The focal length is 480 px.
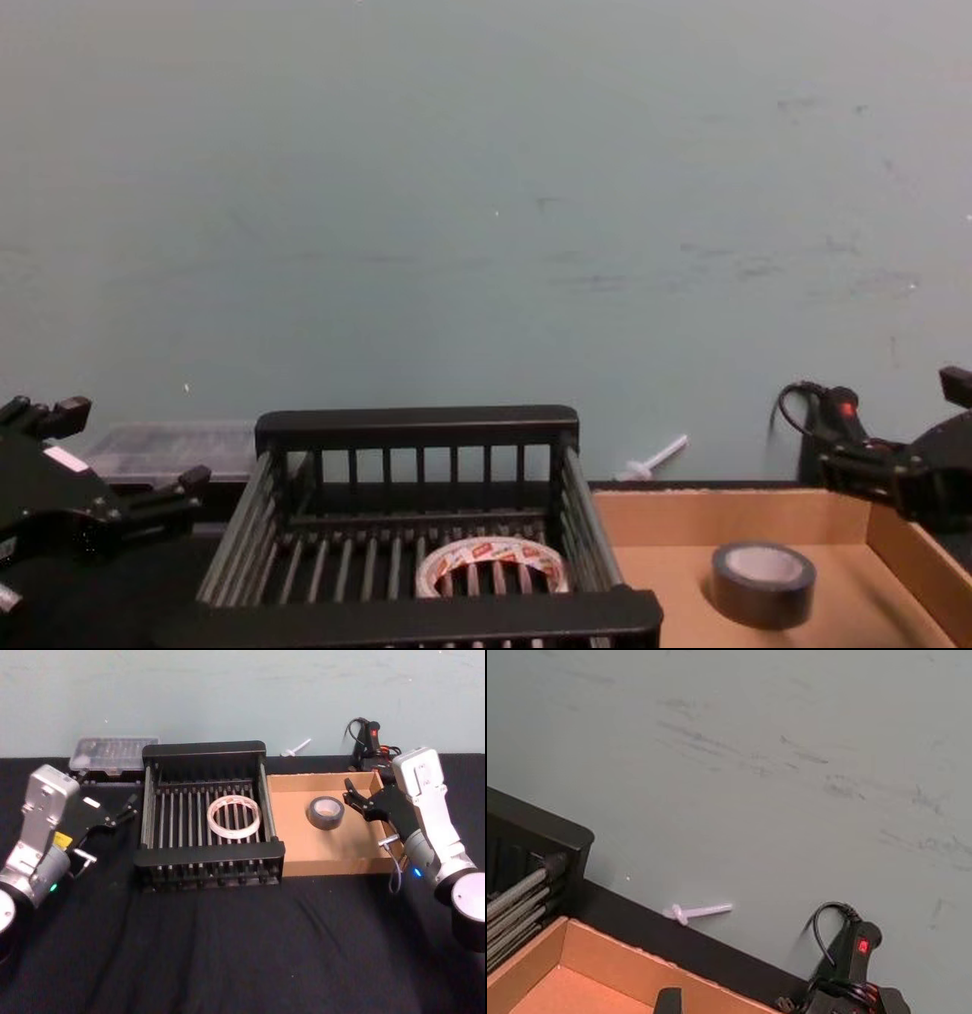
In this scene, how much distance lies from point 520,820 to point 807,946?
0.248 metres

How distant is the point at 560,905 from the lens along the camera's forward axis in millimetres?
337

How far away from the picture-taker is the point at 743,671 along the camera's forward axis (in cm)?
36.0

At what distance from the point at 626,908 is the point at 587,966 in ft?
0.315

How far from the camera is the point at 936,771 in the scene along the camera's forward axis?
33.9cm

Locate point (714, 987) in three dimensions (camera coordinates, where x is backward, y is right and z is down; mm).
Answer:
(-316, -10, 104)

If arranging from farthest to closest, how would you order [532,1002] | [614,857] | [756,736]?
[614,857] → [756,736] → [532,1002]

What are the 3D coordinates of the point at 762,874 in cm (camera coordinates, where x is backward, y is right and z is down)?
(-40.4, 2.9, 3.6)

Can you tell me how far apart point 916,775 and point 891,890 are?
0.310 feet

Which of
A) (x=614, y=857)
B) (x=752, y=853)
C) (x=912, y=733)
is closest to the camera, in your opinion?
(x=912, y=733)

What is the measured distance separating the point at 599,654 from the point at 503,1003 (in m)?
0.264

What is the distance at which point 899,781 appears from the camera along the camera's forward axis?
349 millimetres

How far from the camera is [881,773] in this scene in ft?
1.152

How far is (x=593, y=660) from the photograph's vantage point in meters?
0.394

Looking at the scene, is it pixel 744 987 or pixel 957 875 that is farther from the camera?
pixel 744 987

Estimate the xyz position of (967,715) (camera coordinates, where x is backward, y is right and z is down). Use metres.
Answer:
(-0.322, 0.164, -0.081)

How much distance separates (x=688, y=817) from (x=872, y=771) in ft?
0.508

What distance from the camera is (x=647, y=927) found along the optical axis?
1.358ft

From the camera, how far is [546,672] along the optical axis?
41.0 cm

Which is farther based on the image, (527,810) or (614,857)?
(614,857)

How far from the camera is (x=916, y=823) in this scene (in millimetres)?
354

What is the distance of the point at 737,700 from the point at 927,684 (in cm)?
13.6
